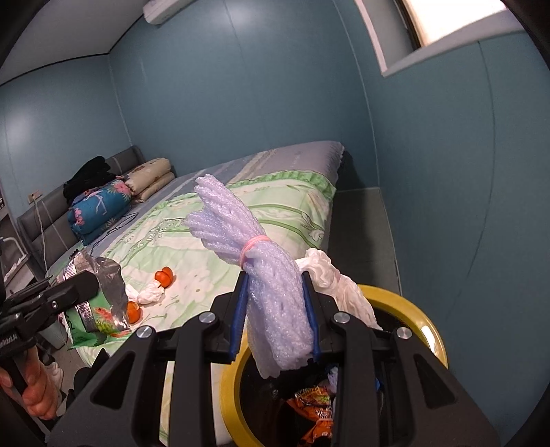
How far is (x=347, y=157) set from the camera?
1.605 meters

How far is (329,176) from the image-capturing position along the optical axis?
1.000 m

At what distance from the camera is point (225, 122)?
174.8 centimetres

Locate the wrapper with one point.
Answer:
(96, 303)

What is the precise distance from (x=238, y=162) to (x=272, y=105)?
563mm

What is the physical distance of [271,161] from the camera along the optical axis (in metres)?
1.352

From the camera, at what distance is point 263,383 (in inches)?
10.03

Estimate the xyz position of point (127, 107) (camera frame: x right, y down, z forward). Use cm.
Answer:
(-189.2, -149.8, 191.6)

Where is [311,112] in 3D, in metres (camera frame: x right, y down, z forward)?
(0.293, -0.875, 1.491)

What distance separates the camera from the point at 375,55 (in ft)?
1.894

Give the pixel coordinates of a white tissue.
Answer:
(330, 275)

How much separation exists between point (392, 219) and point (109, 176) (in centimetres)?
228.4

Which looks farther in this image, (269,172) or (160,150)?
(160,150)

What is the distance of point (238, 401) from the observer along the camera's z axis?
18.8cm

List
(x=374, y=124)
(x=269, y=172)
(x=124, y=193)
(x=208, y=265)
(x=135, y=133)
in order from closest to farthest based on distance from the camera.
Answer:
(x=208, y=265)
(x=269, y=172)
(x=374, y=124)
(x=124, y=193)
(x=135, y=133)

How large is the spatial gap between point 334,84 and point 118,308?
5.656ft

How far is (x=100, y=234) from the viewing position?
1.339m

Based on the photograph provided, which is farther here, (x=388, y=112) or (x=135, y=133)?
(x=135, y=133)

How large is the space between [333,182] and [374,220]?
47.9 centimetres
